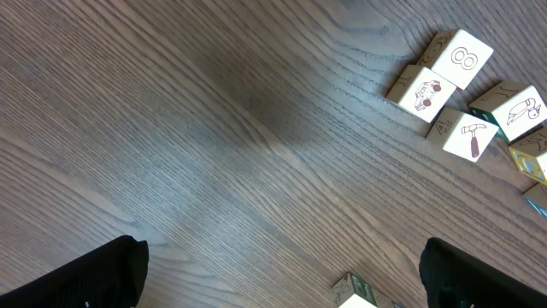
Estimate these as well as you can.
How wide is the pale cube located at x=456, y=54, so I know how far to open the claw?
1.5 inches
what is distance between the hammer cube located at x=462, y=133 and the pale cube located at x=456, y=54
2.3 inches
